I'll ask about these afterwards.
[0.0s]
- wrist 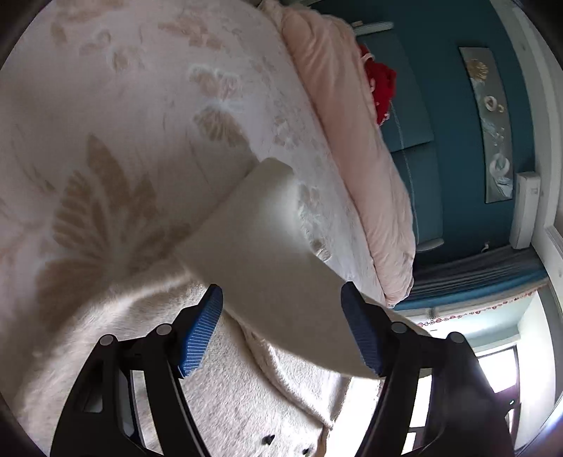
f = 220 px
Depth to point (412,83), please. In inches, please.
39.9 in.
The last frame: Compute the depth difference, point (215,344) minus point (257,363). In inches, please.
-1.6 in.
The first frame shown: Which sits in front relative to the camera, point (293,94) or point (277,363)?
Point (277,363).
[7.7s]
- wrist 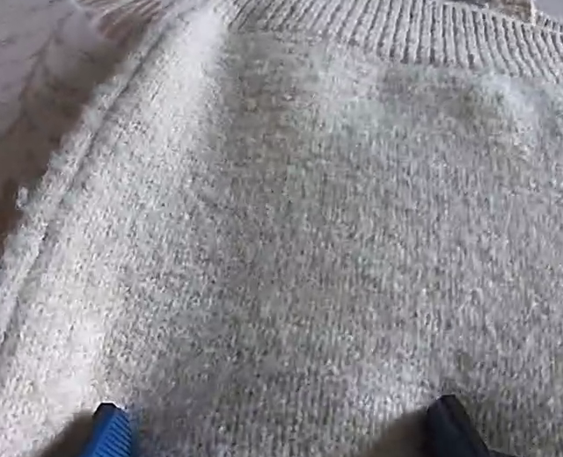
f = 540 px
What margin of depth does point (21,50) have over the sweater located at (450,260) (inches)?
4.4 in.
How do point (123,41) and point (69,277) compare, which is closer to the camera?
Point (69,277).
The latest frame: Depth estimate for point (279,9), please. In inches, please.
7.8 in.
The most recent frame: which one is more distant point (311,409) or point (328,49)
Point (328,49).
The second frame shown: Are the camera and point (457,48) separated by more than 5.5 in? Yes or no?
Yes.
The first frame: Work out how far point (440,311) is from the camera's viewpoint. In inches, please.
60.7 in.
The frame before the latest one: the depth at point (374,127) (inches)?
26.0 in.
